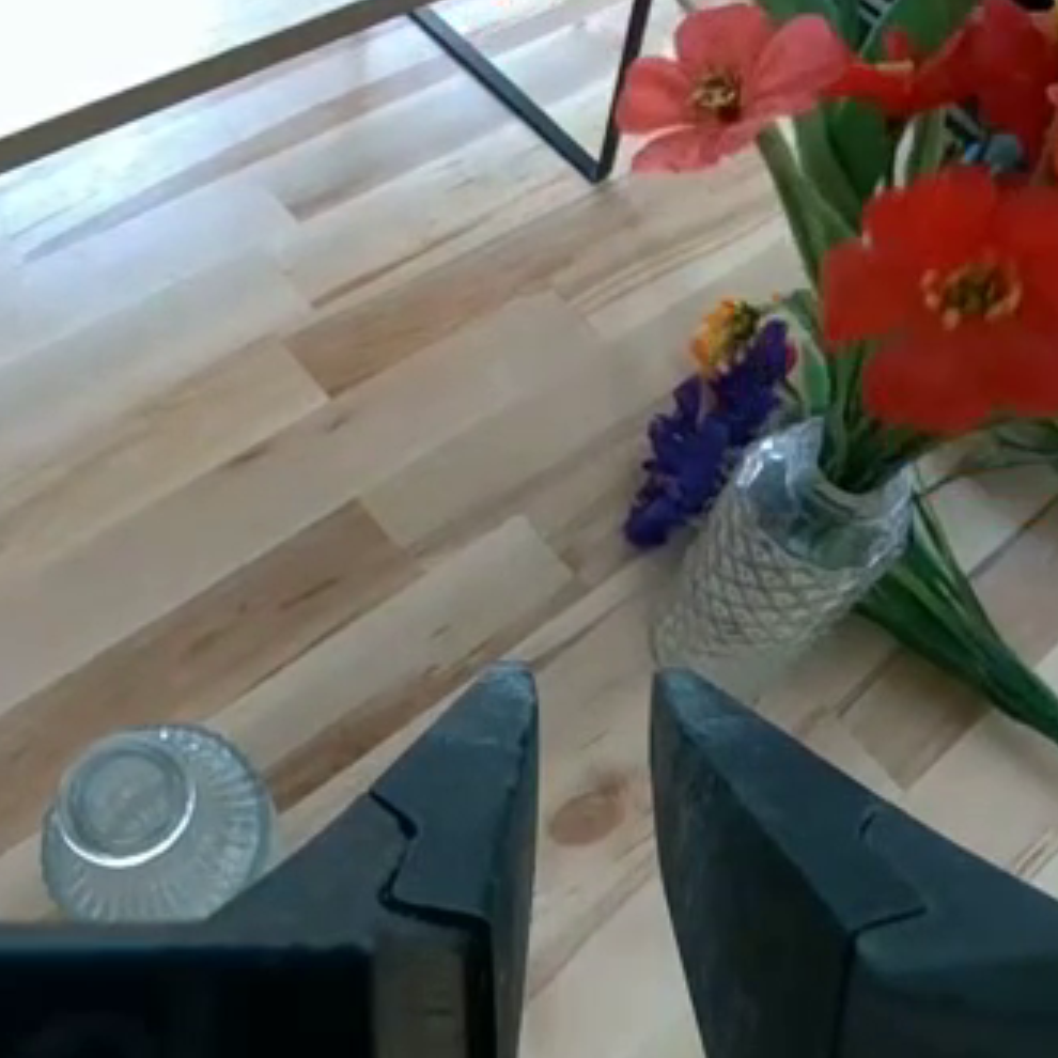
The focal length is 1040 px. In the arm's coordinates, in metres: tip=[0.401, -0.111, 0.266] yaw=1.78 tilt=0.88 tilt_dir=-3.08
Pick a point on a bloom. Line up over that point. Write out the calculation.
Bloom: pixel (748, 72)
Spot straight below the gripper: (406, 1001)
Error right in the picture ≈ 0.035 m
Error up in the picture ≈ 0.126 m
Picture right, in the arm's axes = (cos(yaw), sin(yaw)) = (cos(1.78), sin(1.78)) = (-0.208, 0.978)
Picture up, in the arm's axes = (-sin(yaw), cos(yaw)) = (-0.978, -0.208)
Move = error right · picture right + error up · picture up = 0.035 · (-0.208, 0.978) + 0.126 · (-0.978, -0.208) = (-0.131, 0.008) m
Goal = tip + move = (0.401, -0.111) + (-0.131, 0.008) = (0.270, -0.103) m
Distance to move = √((-0.131)² + 0.008²) = 0.131 m
Lined up before the move (within 0.02 m)? 0.131 ≥ 0.02, so no
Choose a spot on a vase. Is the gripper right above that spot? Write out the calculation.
Vase: pixel (799, 546)
Spot straight below the gripper: (406, 1001)
Error right in the picture ≈ 0.098 m
Error up in the picture ≈ 0.110 m
Picture right, in the arm's axes = (cos(yaw), sin(yaw)) = (cos(1.78), sin(1.78)) = (-0.208, 0.978)
Picture up, in the arm's axes = (-sin(yaw), cos(yaw)) = (-0.978, -0.208)
Move = error right · picture right + error up · picture up = 0.098 · (-0.208, 0.978) + 0.110 · (-0.978, -0.208) = (-0.128, 0.073) m
Goal = tip + move = (0.401, -0.111) + (-0.128, 0.073) = (0.273, -0.038) m
Distance to move = √((-0.128)² + 0.073²) = 0.147 m
Lined up (within 0.02 m)? 0.147 ≥ 0.02, so no
